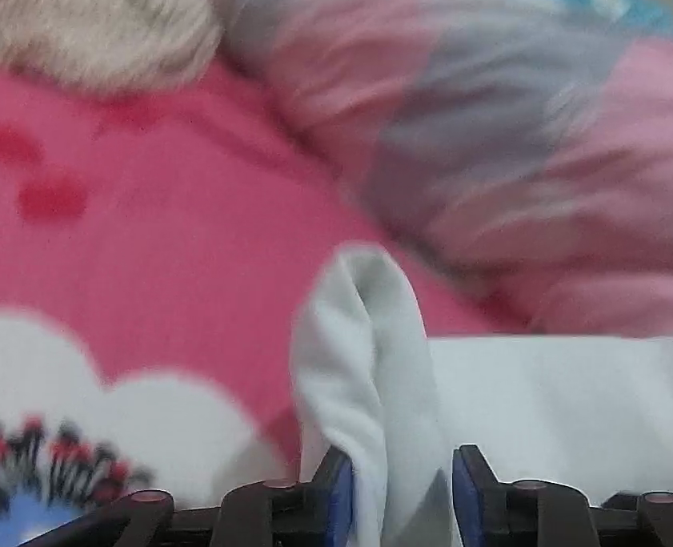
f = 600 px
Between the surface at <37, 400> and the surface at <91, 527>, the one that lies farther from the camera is the surface at <37, 400>.
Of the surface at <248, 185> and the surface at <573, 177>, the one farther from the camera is the surface at <248, 185>.
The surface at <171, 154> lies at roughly 44.6 cm from the camera.
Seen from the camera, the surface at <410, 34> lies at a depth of 45.9 cm.
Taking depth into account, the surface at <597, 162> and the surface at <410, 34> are 18.4 cm apart.
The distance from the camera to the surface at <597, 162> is 39.1 cm.
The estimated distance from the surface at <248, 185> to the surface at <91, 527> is 39.8 cm.
